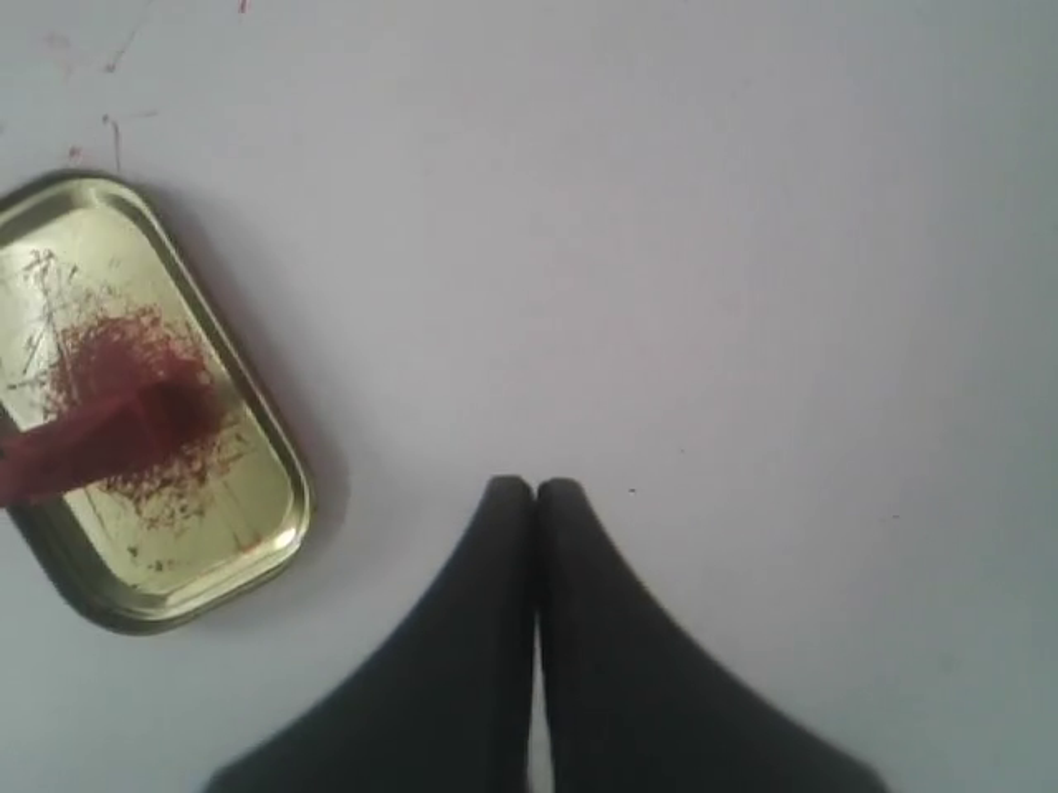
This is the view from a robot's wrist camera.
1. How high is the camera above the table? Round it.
25 cm.
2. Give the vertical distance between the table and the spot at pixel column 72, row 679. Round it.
0 cm.
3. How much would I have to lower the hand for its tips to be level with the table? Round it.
13 cm.
